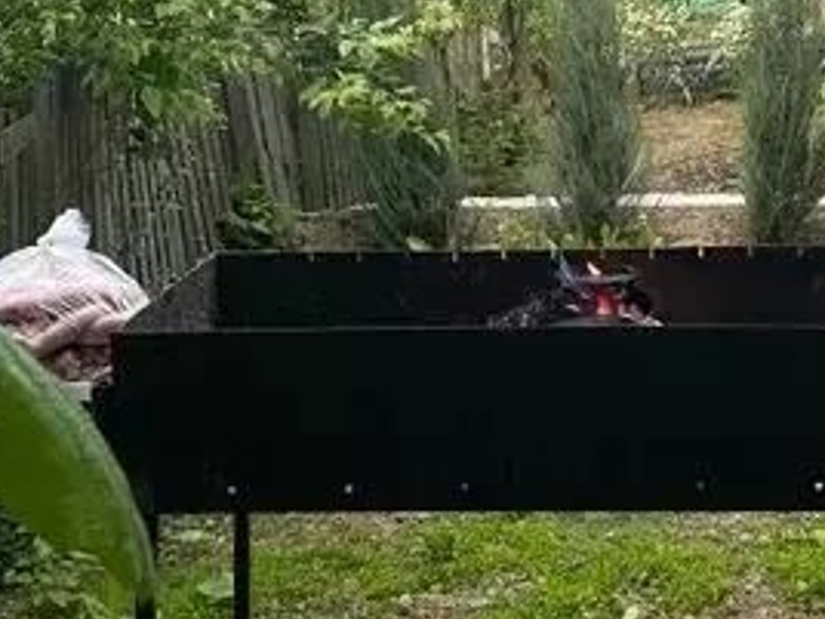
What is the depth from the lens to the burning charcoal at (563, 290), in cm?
183.7
